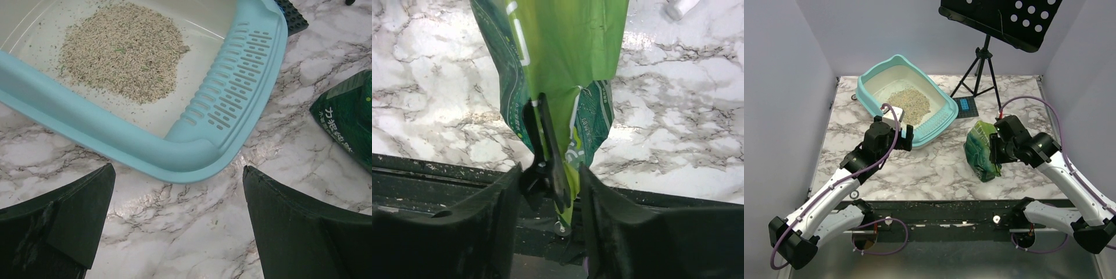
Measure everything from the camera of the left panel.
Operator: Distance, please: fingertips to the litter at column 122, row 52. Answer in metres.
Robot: 0.330 m
